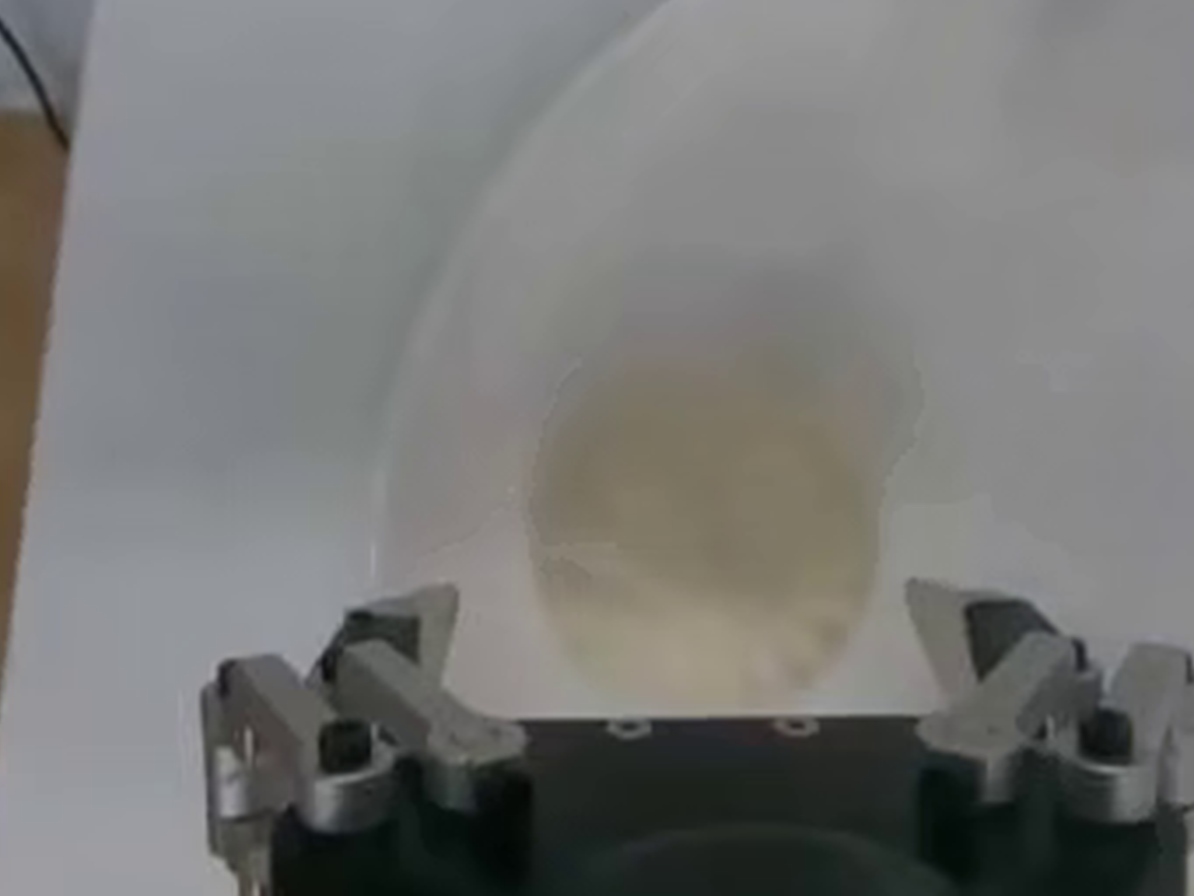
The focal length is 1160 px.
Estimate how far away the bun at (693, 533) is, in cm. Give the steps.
Physical size ≈ 8.1 cm
Opposite edges: (530, 533), (880, 533)
Size in pixels = 880 - 530 = 350 px
Depth = focal length * physical size / size in pixels = 1160 * 8.1 / 350 = 26.8 cm
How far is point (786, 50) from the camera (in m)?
0.255
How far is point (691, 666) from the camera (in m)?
0.270
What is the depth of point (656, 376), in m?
0.264
